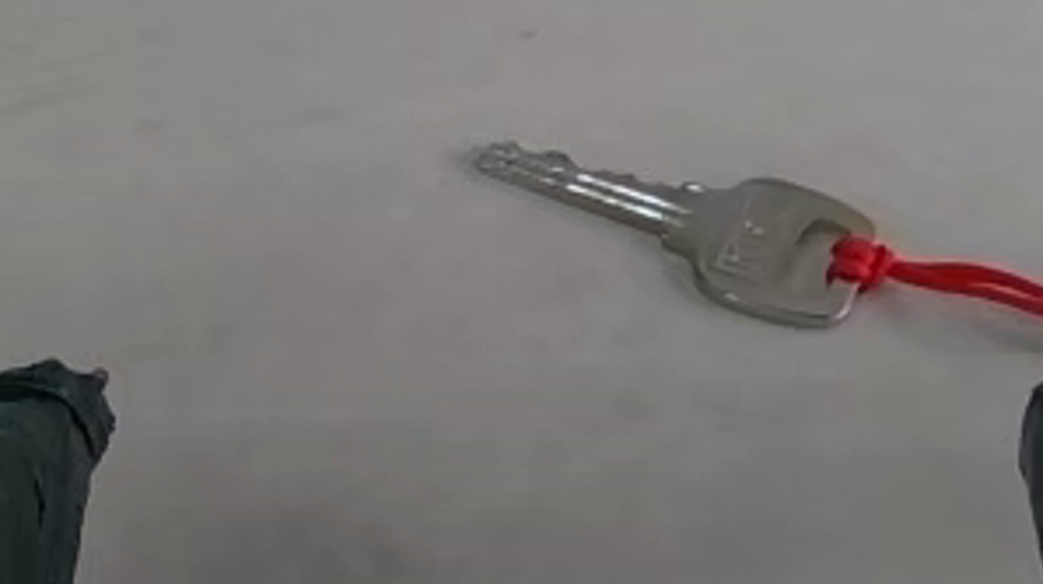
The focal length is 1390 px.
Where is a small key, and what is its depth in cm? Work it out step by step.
Position in the image: (754, 243)
Endpoints: (476, 151), (828, 268)
Span in pixels = √((828 − 476)² + (268 − 151)²) = 371 px
Physical span ≈ 4.8 cm
Depth = focal length × physical span / span in pixels = 1390 × 4.8 / 371 = 18.0 cm
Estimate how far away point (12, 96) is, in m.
0.193
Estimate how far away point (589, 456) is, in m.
0.149
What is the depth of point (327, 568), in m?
0.135
